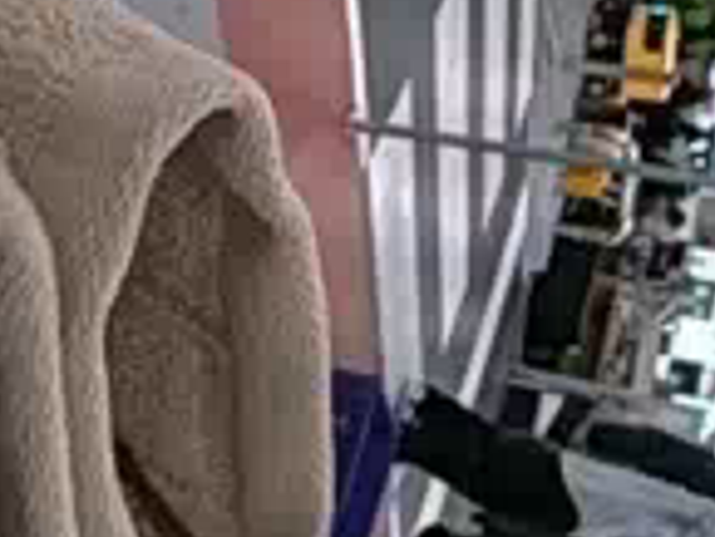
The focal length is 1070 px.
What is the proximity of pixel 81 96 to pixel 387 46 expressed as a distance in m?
3.719

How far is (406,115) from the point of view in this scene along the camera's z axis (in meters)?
4.158

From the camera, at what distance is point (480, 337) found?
6744 millimetres

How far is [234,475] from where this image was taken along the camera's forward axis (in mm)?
151

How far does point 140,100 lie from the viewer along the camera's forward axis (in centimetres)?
12.0

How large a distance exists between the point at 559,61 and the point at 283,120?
452.8 centimetres

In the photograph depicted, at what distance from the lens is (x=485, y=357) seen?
6.991m

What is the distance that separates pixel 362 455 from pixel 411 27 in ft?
7.063

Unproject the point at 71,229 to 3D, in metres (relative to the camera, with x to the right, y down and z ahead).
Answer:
(-0.032, -0.004, 0.118)

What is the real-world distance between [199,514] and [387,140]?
391.2cm

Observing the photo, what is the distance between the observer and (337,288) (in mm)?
3919

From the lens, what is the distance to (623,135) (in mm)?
8370

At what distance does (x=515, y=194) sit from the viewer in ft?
22.680

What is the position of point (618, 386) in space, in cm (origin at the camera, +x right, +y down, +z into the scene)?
(195.6, 87.9, 863.7)

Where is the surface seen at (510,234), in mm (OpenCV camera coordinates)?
(952, -235, 7039)

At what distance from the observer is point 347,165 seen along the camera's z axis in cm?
368.1
